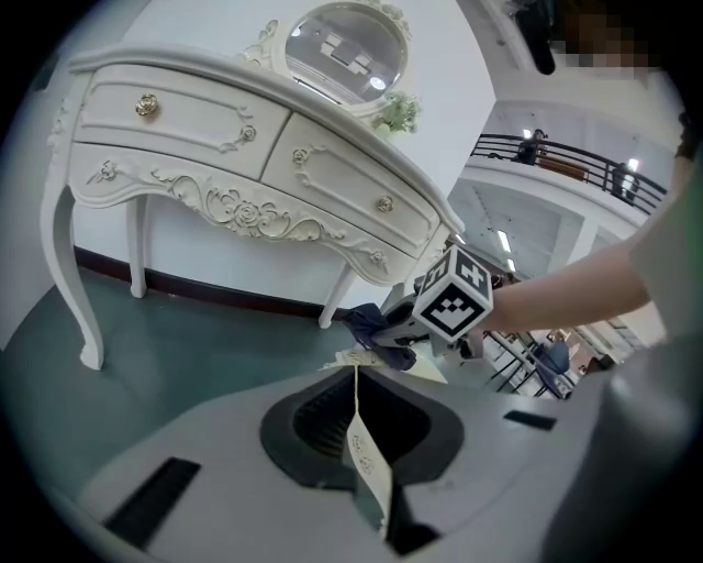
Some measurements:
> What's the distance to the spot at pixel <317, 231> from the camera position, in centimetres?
28.3 centimetres.
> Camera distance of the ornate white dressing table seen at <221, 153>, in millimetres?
Close to 163 millimetres.
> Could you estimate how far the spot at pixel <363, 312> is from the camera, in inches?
11.6 inches or so.
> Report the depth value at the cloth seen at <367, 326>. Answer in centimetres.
About 28.8 centimetres from the camera.
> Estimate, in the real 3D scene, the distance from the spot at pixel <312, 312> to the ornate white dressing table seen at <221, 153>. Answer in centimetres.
Somewhere around 86.5 centimetres.
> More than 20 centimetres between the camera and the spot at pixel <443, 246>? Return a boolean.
True
